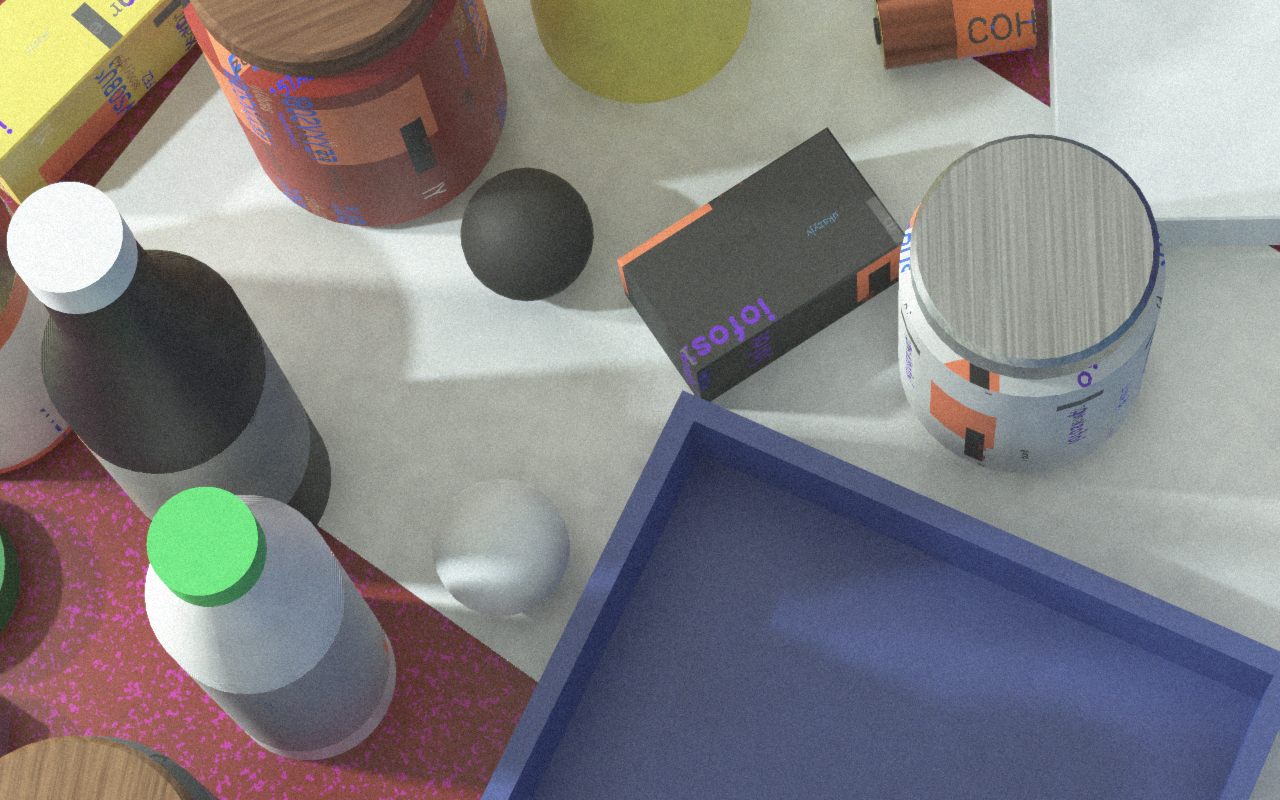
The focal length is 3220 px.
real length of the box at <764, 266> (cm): 8.3
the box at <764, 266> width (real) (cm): 5.4
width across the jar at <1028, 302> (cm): 7.6
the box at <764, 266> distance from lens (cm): 101.0
